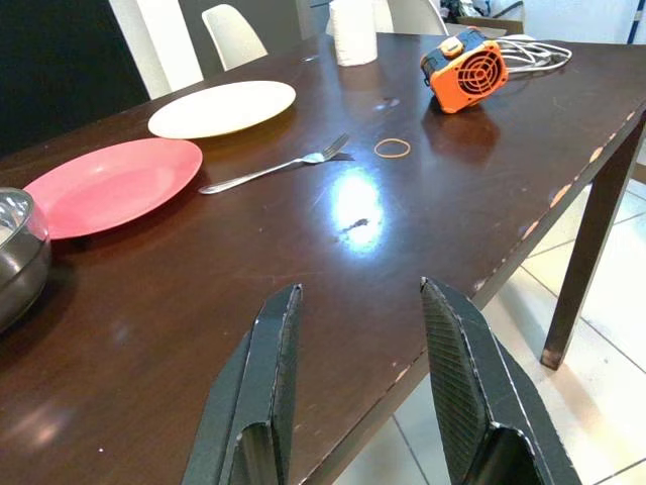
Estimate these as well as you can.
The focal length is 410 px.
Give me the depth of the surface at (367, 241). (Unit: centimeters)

Estimated at 33.1 centimeters.

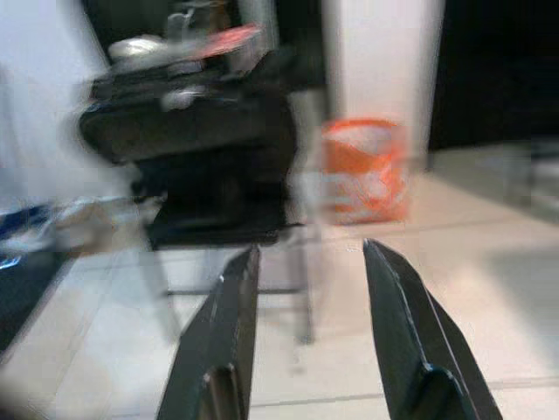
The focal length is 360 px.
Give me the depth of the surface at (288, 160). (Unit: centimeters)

Estimated at 81.3 centimeters.

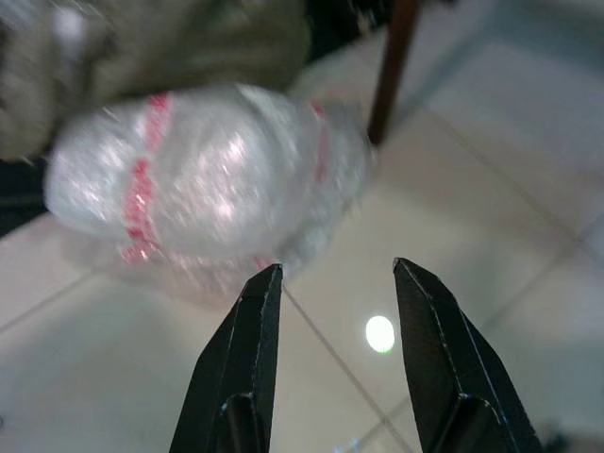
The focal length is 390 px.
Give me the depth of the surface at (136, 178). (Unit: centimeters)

Estimated at 52.9 centimeters.

